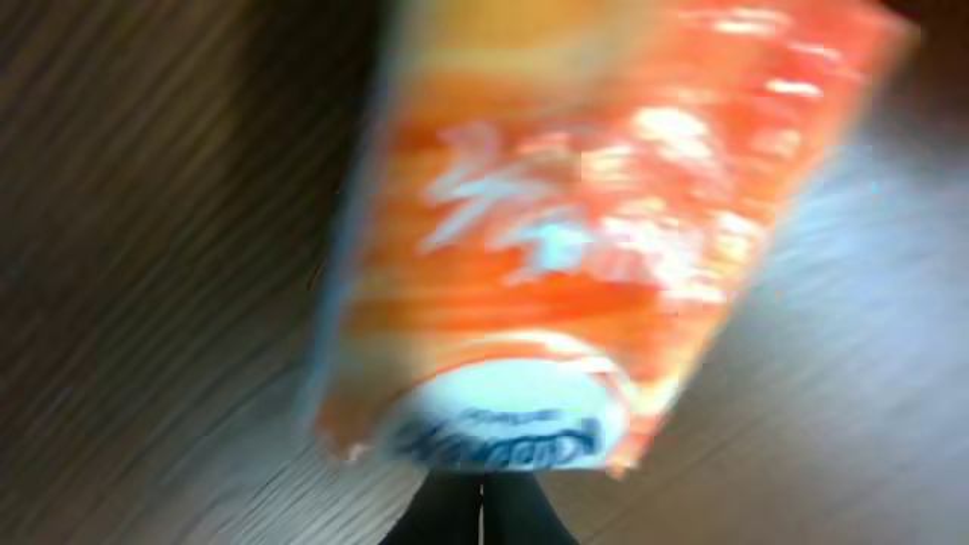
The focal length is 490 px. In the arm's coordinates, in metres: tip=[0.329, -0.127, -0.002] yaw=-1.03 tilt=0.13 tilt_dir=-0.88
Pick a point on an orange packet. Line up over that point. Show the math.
Orange packet: at (591, 227)
Going straight down, the gripper lands at: (475, 427)
Offset right in the picture ~ 0.017 m
Offset up in the picture ~ 0.046 m
Picture right, in the arm's axes = (cos(yaw), sin(yaw)) = (cos(-1.03), sin(-1.03)) = (0.515, -0.857)
Picture up, in the arm's axes = (-sin(yaw), cos(yaw)) = (0.857, 0.515)
Move = offset right * picture right + offset up * picture up = 0.017 * (0.515, -0.857) + 0.046 * (0.857, 0.515) = (0.048, 0.009) m
Goal = tip + move = (0.329, -0.127) + (0.048, 0.009) = (0.377, -0.118) m
Length of the move = sqrt(0.048**2 + 0.009**2) = 0.049 m
Lined up already (within 0.02 m)? 0.049 >= 0.02, so no
